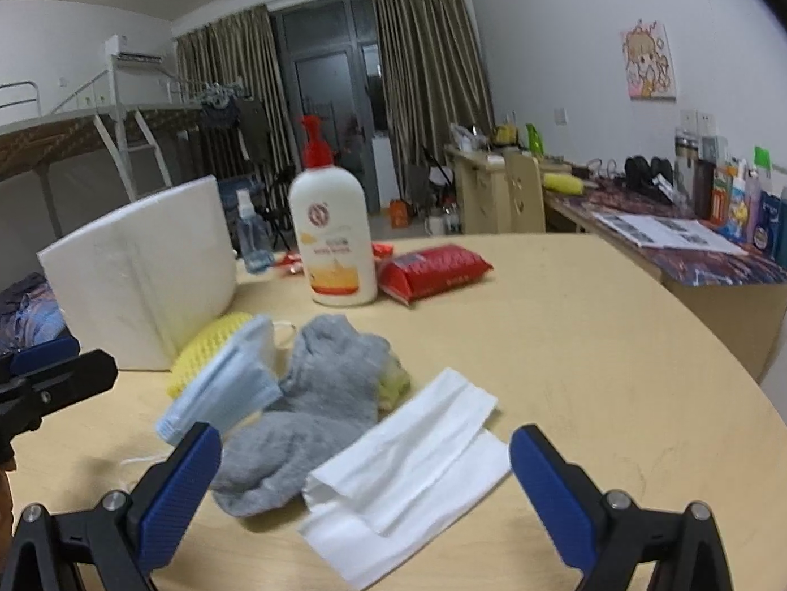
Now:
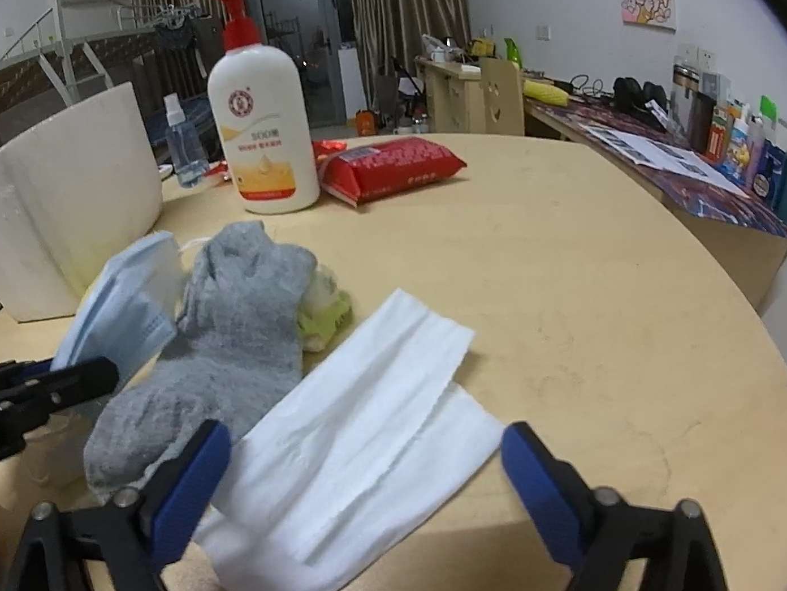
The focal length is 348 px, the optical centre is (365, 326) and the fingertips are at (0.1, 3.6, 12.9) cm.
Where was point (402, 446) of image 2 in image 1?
[450, 462]
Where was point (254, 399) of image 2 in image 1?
[346, 437]
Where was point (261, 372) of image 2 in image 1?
[346, 422]
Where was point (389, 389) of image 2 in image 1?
[442, 427]
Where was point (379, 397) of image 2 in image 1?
[435, 431]
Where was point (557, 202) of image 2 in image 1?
[567, 295]
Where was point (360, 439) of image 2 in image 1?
[423, 455]
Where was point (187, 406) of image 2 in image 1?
[300, 438]
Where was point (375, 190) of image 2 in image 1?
[422, 291]
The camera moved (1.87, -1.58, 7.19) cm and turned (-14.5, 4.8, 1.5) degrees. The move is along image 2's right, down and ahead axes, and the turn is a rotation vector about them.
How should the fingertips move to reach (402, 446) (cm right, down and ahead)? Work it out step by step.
Same point in image 1: (450, 462)
Lens distortion: too large to triangulate
Depth ≈ 12.2 cm
Right of the camera ≈ 1.4 cm
Down from the camera ≈ 4.4 cm
From the fingertips = (right, down, depth) − fingertips = (1.4, 4.4, 12.2) − (0.1, 3.6, 12.9) = (1.3, 0.8, -0.7) cm
Between the fingers? yes
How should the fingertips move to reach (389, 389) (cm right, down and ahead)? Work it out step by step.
Same point in image 1: (442, 427)
Lens distortion: too large to triangulate
Depth ≈ 13.2 cm
Right of the camera = (x − centre x) × depth / focal length = (389 − 365) × 13.2 / 348 = 0.9 cm
Down from the camera = (y − centre y) × depth / focal length = (389 − 326) × 13.2 / 348 = 2.4 cm
From the fingertips = (right, down, depth) − fingertips = (0.9, 2.4, 13.2) − (0.1, 3.6, 12.9) = (0.8, -1.2, 0.3) cm
Between the fingers? maybe
